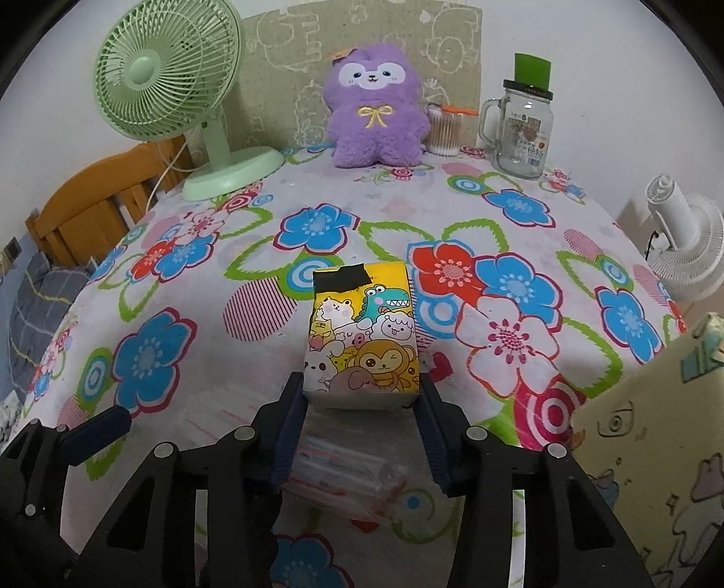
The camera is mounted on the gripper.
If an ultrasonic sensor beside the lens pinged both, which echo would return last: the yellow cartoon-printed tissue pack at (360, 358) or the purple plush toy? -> the purple plush toy
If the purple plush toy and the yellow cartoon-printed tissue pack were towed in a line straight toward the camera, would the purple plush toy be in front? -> no
